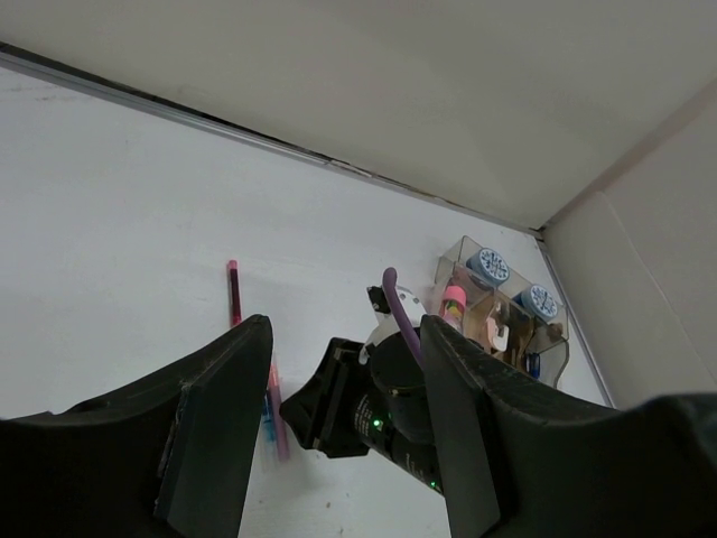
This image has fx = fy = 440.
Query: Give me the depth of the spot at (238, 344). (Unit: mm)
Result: 111 mm.
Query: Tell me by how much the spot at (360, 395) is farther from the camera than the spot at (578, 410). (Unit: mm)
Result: 292 mm.
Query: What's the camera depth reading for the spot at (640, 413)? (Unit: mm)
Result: 38 mm.
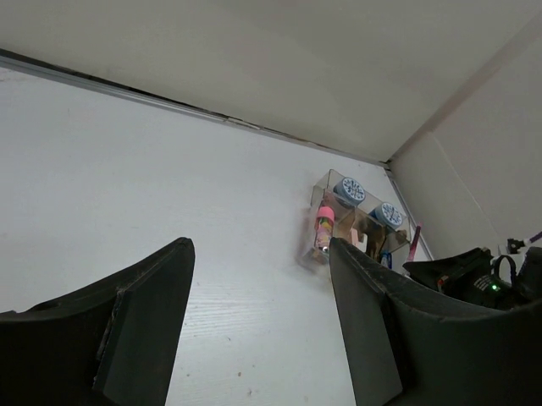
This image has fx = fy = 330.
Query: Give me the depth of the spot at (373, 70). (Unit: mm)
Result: 739 mm.
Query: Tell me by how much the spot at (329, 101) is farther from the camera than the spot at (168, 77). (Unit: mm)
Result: 149 mm.
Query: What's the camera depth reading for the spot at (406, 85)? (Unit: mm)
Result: 802 mm.
